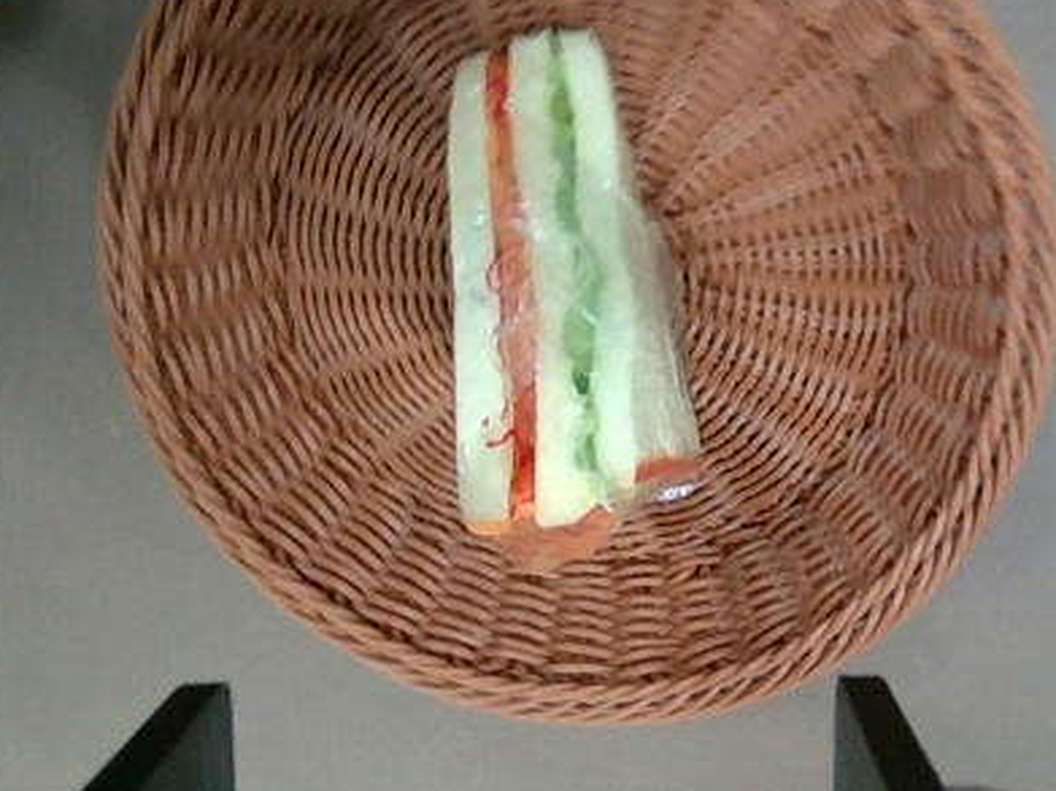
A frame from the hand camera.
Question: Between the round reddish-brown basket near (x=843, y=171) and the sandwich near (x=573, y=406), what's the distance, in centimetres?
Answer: 12.7 centimetres

